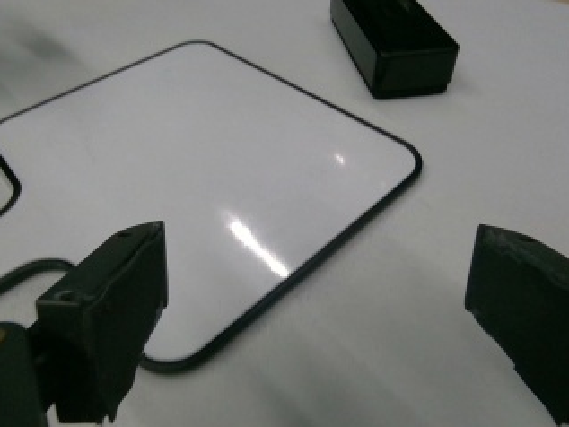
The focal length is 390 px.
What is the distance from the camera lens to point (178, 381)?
0.433 feet

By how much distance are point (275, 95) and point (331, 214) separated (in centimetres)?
10.1

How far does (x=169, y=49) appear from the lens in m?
0.289

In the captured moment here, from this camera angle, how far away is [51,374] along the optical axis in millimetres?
63

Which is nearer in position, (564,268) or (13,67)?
(564,268)

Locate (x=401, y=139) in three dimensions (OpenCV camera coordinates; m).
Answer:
(0.061, -0.039, 0.206)

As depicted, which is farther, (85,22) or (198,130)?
(85,22)

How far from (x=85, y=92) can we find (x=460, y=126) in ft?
0.764

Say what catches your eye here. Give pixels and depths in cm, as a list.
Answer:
- eraser (392, 43): 22.7 cm

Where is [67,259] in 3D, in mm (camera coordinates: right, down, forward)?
(-93, 20, 164)

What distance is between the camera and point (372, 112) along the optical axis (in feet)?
0.759

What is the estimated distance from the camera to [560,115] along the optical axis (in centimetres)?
22.3

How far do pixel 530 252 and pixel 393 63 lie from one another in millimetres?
171

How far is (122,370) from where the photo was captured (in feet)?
0.237

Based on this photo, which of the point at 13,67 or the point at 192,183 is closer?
the point at 192,183

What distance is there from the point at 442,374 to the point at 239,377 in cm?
6.8

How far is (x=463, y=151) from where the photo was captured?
20.5 centimetres

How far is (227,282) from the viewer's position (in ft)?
0.504
